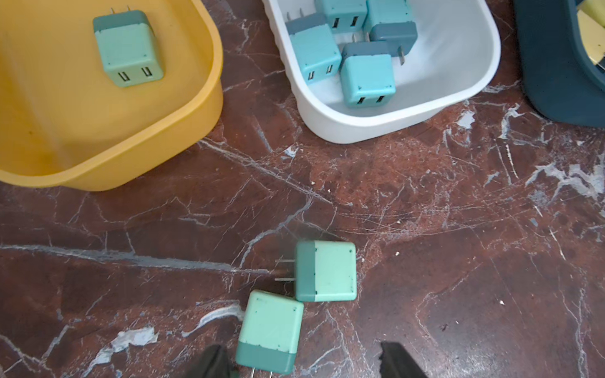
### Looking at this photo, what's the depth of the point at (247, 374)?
About 20.8 cm.

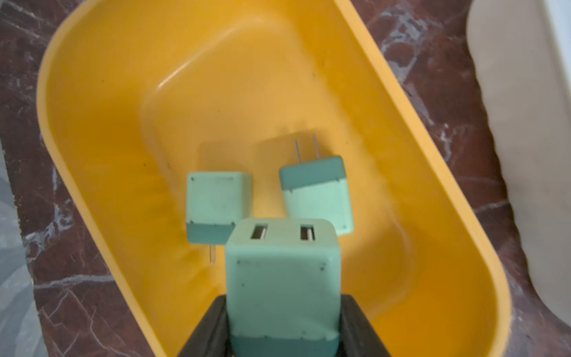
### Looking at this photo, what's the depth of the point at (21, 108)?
About 19.9 cm.

